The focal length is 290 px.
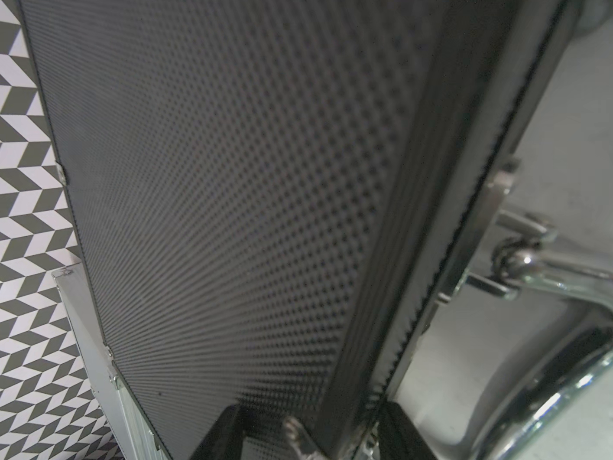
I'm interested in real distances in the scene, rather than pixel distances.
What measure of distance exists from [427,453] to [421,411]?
0.212 ft

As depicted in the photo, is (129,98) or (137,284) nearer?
(129,98)

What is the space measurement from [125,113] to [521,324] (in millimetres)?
135

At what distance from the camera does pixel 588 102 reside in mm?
71

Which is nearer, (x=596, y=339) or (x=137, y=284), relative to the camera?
(x=596, y=339)

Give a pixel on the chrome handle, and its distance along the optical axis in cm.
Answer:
(580, 380), 8.3 cm

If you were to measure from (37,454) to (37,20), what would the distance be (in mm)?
619

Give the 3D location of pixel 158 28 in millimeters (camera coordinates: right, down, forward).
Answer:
(-34, -43, 66)

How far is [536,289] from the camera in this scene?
85mm

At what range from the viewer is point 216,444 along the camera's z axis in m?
0.07

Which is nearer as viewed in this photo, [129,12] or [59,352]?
[129,12]

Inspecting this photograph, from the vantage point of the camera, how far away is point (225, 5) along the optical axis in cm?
5.5

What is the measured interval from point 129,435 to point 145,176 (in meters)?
0.34

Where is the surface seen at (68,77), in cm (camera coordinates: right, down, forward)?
(-9.5, -5.6, 11.1)

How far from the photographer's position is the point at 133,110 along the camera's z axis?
0.275 ft

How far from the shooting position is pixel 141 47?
7.2 centimetres

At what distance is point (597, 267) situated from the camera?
0.08 metres

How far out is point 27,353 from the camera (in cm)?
35.5
